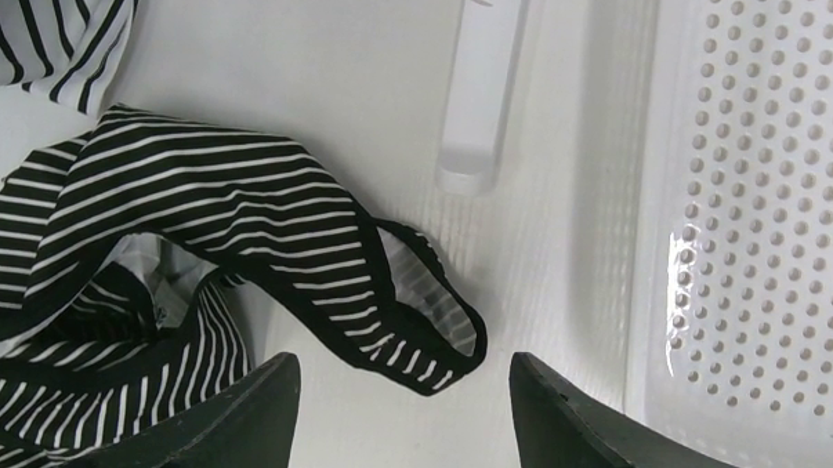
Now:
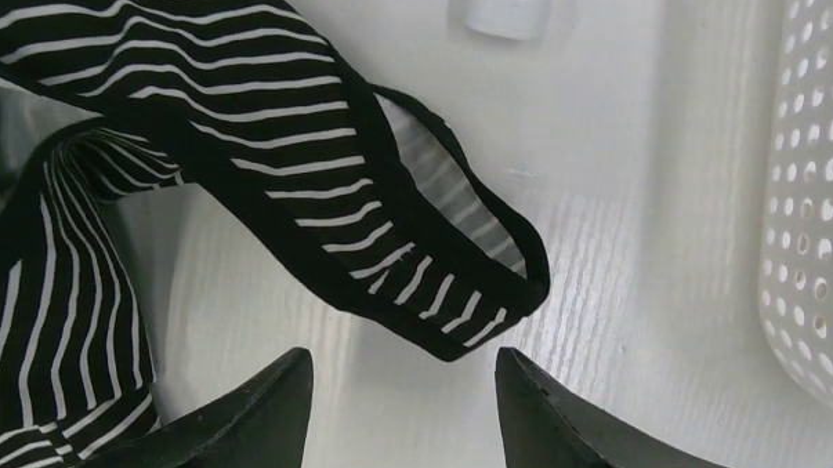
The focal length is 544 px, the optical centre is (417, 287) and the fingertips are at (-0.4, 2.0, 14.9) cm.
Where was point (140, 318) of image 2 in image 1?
[247, 359]
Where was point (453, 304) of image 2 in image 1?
[420, 367]
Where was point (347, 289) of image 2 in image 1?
[359, 357]
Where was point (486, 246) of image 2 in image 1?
[452, 325]
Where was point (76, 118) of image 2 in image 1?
[210, 266]
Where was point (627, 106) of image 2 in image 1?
[555, 227]
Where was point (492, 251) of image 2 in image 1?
[455, 328]
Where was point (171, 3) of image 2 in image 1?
[263, 185]
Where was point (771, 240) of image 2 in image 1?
[651, 323]
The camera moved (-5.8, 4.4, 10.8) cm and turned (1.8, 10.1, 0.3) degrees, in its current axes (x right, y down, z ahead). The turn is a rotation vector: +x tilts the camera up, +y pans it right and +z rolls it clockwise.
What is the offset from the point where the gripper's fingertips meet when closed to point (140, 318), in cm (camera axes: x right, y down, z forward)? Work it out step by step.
Same point in image 1: (247, 359)
Lens distortion: small
With the camera's turn undone = (247, 359) rotated by (-1.8, -10.1, -0.3) degrees = (134, 384)
Parallax in y = 384 - 318 = 66 px
Pixels from centre = 384 - 287 = 97 px
Depth = (focal length * move down - pixels from centre * move ahead) / parallax = (544 * 4.4 - 97 * 10.8) / 66 = (2393.6 - 1047.6) / 66 = 1346 / 66 = 20.4 cm
Right of the camera = (x - centre x) * depth / focal length = (140 - 417) * 20.4 / 544 = -10.4 cm
Down from the camera = (y - centre y) * depth / focal length = (318 - 287) * 20.4 / 544 = 1.2 cm
From the fingertips = (right, down, depth) - fingertips = (-10.4, 1.2, 20.4) - (-0.4, 2.0, 14.9) = (-10.0, -0.8, 5.5) cm
Would closing now pinch that exact spot? no
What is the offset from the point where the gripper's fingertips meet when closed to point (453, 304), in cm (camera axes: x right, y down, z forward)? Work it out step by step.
Same point in image 1: (420, 367)
Lens distortion: small
With the camera's turn undone = (420, 367) rotated by (-1.8, -10.1, -0.3) degrees = (323, 386)
Parallax in x = 323 - 453 = -130 px
Pixels from centre = 323 - 417 = -94 px
Depth = (focal length * move right - pixels from centre * move ahead) / parallax = (544 * (-5.8) - (-94) * 10.8) / (-130) = (-3155.2 - (-1015.2)) / (-130) = -2140 / (-130) = 16.5 cm
Right of the camera = (x - centre x) * depth / focal length = (453 - 417) * 16.5 / 544 = 1.1 cm
Down from the camera = (y - centre y) * depth / focal length = (304 - 287) * 16.5 / 544 = 0.5 cm
From the fingertips = (right, down, depth) - fingertips = (1.1, 0.5, 16.5) - (-0.4, 2.0, 14.9) = (1.5, -1.5, 1.6) cm
Would closing now pinch that exact spot? no
